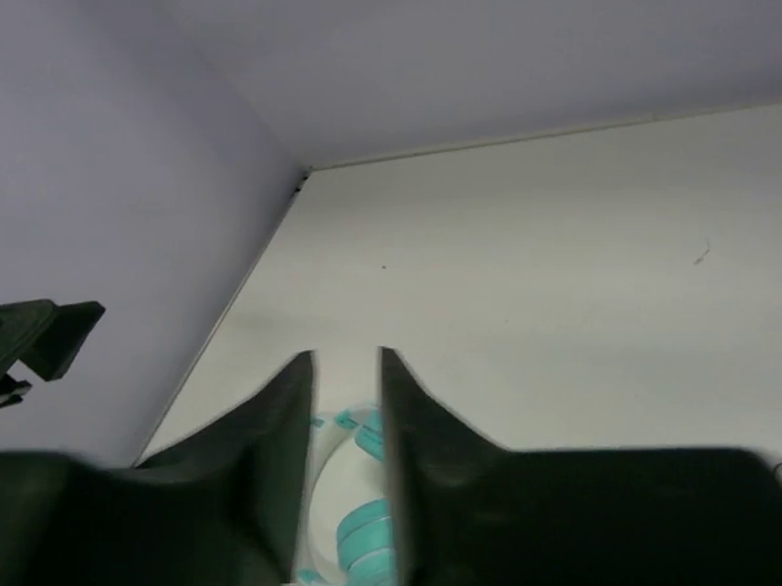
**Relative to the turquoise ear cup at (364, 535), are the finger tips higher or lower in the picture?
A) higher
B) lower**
A

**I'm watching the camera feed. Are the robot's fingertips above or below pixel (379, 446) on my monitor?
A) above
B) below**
A

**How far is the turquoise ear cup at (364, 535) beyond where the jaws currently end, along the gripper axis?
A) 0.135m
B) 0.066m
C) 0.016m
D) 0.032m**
D

